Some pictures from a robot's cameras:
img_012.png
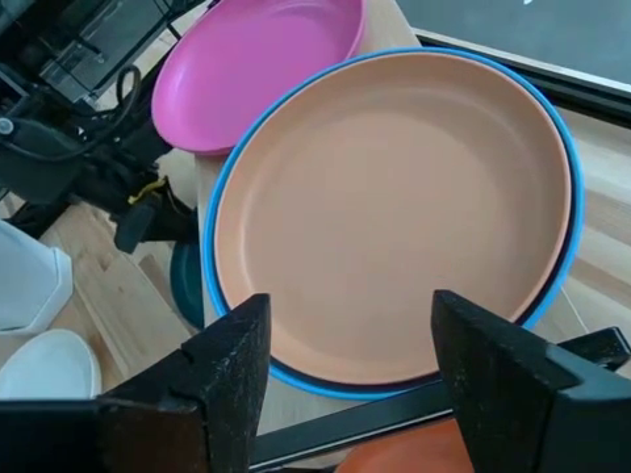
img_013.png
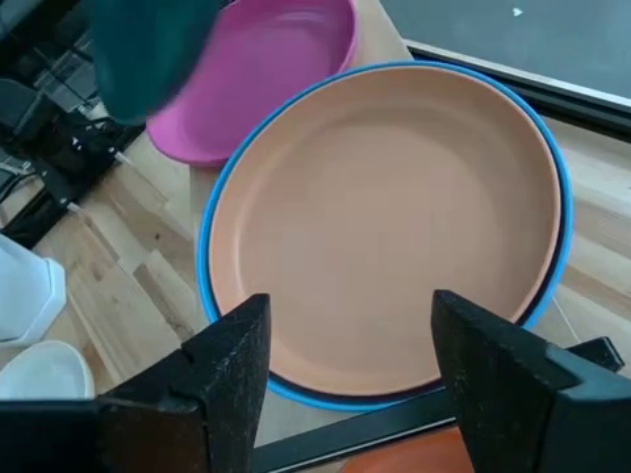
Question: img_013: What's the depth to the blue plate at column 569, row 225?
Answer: Approximately 17.8 cm

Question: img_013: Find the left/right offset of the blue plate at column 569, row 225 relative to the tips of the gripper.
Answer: 9.8 cm to the right

